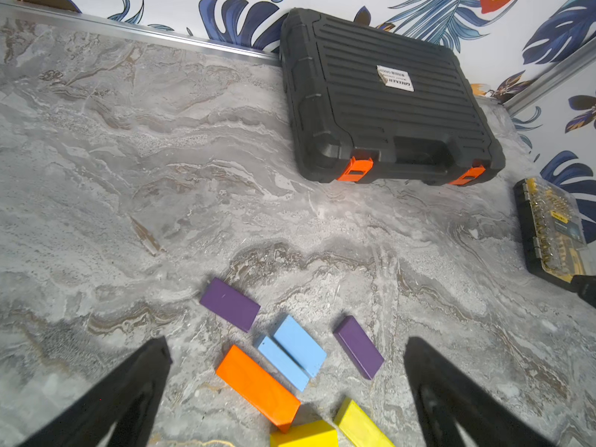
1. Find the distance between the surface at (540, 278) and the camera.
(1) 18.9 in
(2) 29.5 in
1
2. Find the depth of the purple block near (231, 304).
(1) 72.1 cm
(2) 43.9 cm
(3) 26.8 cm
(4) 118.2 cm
3
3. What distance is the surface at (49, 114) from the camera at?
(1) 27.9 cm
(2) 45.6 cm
1
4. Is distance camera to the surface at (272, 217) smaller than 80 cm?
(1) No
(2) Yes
2
